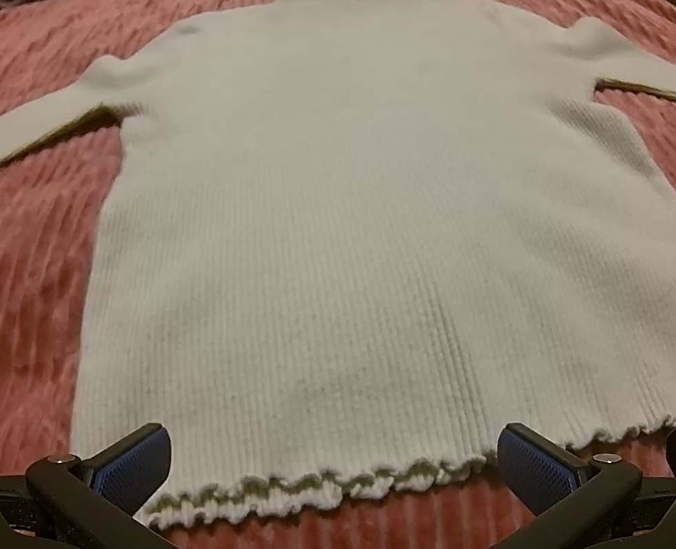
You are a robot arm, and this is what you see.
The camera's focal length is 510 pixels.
Operator: please estimate depth for the point at (5,305)
[1] 0.135 metres
[2] 0.066 metres
[3] 0.032 metres
[4] 0.276 metres
Robot: 4
Operator: Looking at this photo, what's the depth of the point at (152,166)?
[1] 0.323 metres
[2] 0.202 metres
Robot: 1
Operator: Distance of the point at (664,340) from the lens?
[1] 0.525 metres
[2] 0.246 metres
Robot: 2
Operator: distance the point at (152,166) and the point at (543,401)
[1] 0.277 metres
[2] 0.076 metres
[3] 0.145 metres
Robot: 1
